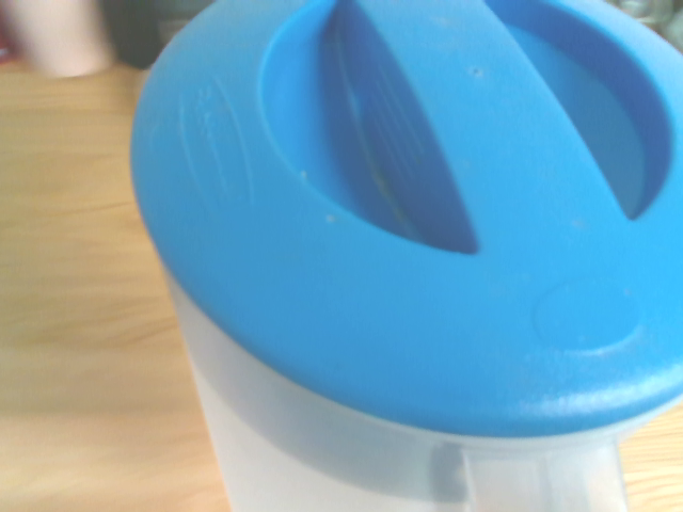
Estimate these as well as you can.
Input: Find the distance between point column 111, row 352 and the camera.
A) 924mm
B) 474mm
Output: B)
Input: What depth would a depth sensor at the camera report for point column 40, row 368?
A) 678mm
B) 461mm
C) 1470mm
D) 999mm
Output: B)
Input: distance camera point column 8, row 332
A) 473mm
B) 284mm
Output: A)
Input: what's the real distance point column 111, row 352 to point column 8, row 332
A) 307mm
B) 152mm
C) 76mm
Output: C)
